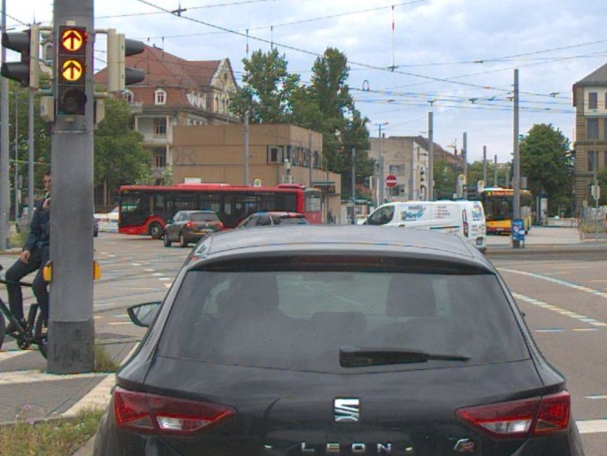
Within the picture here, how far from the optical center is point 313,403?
4.18 m

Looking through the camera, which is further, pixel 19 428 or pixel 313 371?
pixel 19 428

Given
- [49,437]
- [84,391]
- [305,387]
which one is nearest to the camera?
[305,387]

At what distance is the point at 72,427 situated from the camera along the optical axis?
29.8 feet

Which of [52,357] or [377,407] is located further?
[52,357]

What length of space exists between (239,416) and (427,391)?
592mm

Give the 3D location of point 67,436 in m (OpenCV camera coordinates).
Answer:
(-1.49, 1.25, 8.59)

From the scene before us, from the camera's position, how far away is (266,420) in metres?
4.21

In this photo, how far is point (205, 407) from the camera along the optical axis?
4.26 metres

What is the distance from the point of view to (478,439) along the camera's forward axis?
4.21 metres

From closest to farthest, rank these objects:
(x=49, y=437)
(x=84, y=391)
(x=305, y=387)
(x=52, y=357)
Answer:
(x=305, y=387)
(x=49, y=437)
(x=84, y=391)
(x=52, y=357)

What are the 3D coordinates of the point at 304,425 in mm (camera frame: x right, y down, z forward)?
(4, 577, 4147)

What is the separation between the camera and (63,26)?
41.9 ft

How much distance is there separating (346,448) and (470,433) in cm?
39

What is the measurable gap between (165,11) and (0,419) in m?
18.1

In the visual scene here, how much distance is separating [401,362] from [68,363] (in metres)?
8.96

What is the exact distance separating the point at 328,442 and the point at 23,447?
4416mm

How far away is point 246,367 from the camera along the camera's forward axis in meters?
4.32

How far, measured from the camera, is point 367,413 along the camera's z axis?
4170mm

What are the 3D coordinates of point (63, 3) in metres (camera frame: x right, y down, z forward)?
(-2.29, -2.04, 12.89)

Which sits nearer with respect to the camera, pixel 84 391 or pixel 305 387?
pixel 305 387

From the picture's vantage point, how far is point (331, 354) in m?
4.24

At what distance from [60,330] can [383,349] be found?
9.06 meters
